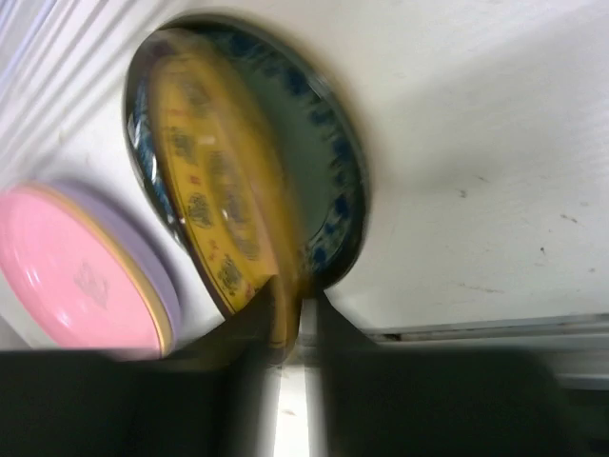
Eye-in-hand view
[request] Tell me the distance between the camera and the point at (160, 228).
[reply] About 276 millimetres.
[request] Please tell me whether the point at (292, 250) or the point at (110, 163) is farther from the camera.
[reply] The point at (110, 163).
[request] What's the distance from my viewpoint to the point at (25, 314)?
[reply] About 558 millimetres.
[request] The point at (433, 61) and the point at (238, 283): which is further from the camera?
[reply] The point at (238, 283).
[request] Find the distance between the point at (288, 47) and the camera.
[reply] About 162 millimetres.
